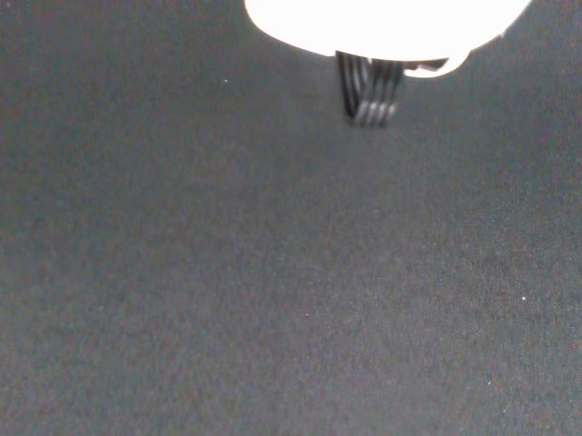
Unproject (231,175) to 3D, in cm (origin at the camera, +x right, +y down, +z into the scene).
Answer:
(-2.6, -1.8, 23.2)

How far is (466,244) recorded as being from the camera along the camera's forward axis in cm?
23.0

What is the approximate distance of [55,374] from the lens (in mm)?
249

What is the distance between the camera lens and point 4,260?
243 mm

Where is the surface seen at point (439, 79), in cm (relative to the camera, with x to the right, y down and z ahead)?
(5.8, -5.5, 22.1)

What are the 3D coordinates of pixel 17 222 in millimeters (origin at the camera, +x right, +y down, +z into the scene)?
(-118, 1, 241)

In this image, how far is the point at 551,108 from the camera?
22.0 cm

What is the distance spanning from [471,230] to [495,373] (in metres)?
0.062

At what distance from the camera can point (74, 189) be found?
0.778 ft

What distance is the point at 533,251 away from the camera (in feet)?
0.749

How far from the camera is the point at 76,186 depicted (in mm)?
237

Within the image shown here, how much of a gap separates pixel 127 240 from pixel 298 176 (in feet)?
0.257

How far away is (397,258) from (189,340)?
97 mm

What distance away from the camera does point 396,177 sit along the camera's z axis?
0.228 metres

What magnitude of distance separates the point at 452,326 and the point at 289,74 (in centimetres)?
12.5

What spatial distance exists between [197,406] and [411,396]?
0.306 feet

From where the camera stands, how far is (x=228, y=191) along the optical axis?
233 mm

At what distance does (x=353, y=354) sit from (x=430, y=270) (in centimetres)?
4.9
